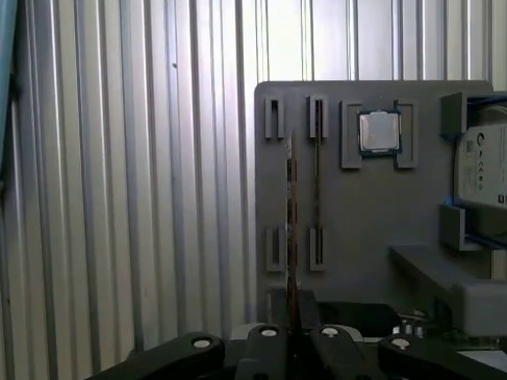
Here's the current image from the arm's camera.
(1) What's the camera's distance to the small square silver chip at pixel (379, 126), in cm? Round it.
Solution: 34 cm
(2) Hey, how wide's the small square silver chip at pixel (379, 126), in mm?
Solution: 33 mm
